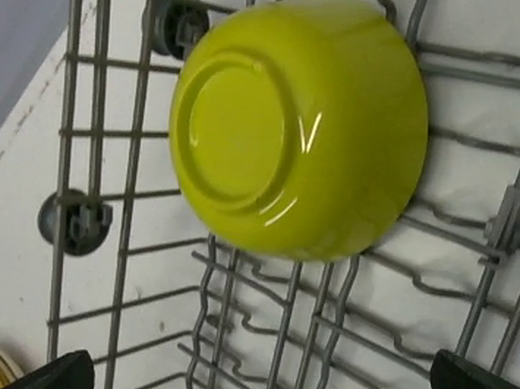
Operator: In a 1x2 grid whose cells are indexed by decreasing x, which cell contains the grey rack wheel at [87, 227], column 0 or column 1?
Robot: column 1
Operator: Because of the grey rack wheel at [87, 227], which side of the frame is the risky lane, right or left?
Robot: left
